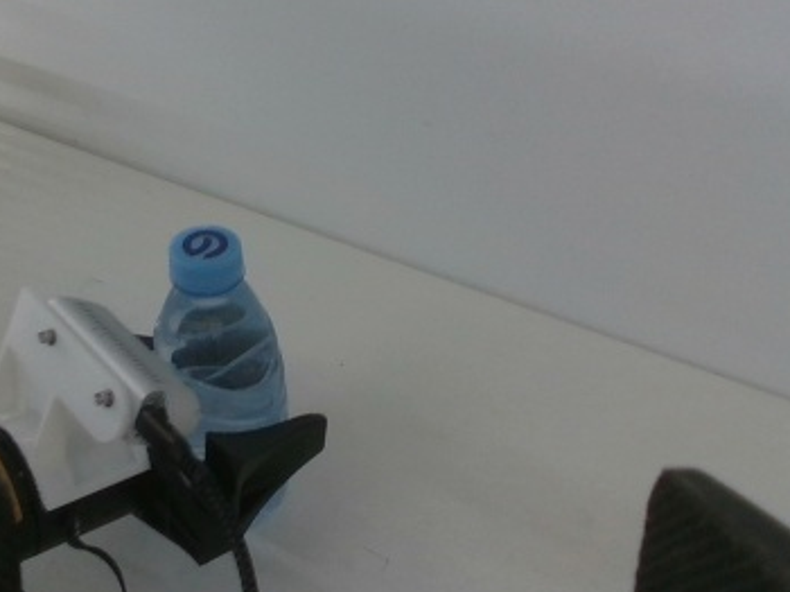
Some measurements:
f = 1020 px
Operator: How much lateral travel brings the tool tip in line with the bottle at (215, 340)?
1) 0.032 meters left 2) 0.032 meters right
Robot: 1
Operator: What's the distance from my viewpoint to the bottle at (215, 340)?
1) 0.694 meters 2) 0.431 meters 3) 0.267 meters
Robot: 2
